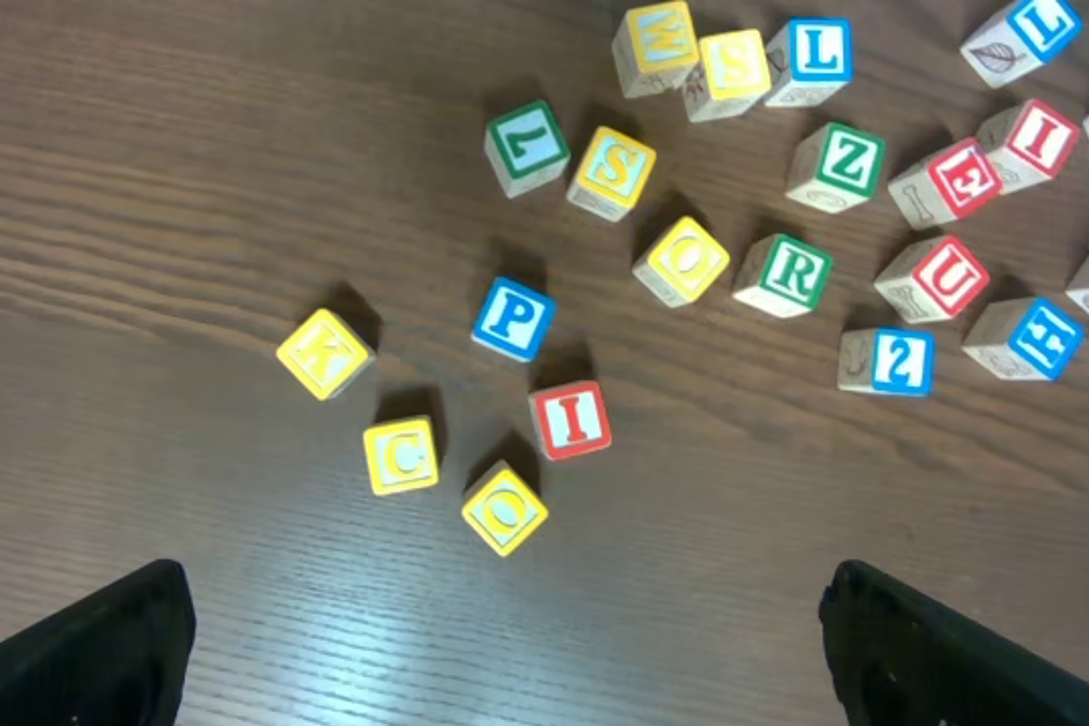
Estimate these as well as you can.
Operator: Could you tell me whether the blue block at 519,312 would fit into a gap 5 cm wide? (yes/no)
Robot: Yes.
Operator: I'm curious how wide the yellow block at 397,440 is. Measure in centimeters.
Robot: 2.9 cm.
